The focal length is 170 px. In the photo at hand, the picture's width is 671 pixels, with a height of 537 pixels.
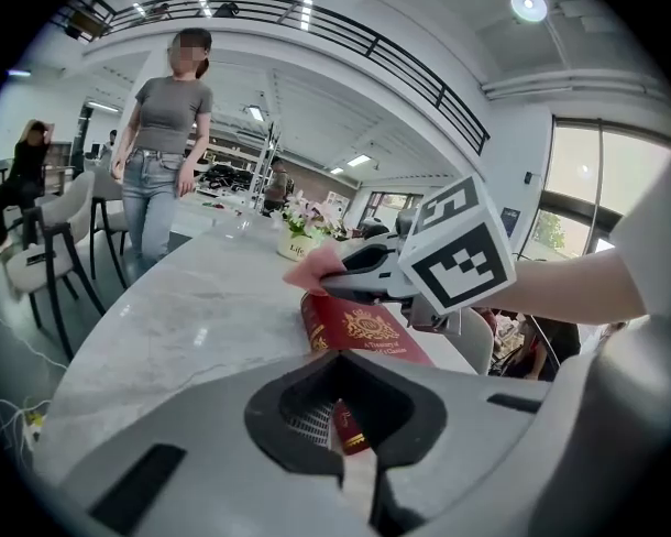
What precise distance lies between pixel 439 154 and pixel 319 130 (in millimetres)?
2891

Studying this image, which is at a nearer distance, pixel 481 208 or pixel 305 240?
pixel 481 208

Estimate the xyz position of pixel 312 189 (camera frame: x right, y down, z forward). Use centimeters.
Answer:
(-71.4, -249.8, 495.5)

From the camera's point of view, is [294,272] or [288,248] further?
[288,248]

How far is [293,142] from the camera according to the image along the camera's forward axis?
4.514 meters

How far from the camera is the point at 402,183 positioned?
418.4 cm

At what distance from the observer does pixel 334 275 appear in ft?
0.656

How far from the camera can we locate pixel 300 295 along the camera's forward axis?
328 mm

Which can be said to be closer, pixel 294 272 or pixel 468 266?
pixel 468 266

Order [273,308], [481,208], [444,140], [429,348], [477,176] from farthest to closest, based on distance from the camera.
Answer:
1. [444,140]
2. [429,348]
3. [273,308]
4. [477,176]
5. [481,208]

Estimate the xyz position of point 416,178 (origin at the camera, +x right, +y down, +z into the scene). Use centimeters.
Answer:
(210.2, -233.7, 377.3)

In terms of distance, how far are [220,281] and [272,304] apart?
103 mm

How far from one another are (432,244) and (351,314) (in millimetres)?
186

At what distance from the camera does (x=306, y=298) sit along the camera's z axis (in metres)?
0.262

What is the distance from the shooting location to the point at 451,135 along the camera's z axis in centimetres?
179.3

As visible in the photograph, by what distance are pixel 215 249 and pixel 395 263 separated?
0.395 m

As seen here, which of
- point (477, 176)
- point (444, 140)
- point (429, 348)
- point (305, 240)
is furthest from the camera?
point (444, 140)

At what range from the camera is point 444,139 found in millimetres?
1858

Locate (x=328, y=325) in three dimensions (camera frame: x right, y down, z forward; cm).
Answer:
(-0.9, 7.3, 20.7)

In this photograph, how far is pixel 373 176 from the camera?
483.5 centimetres

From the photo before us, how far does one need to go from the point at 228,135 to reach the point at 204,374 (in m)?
6.651

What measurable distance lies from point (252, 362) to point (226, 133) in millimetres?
6632

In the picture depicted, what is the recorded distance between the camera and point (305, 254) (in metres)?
0.475
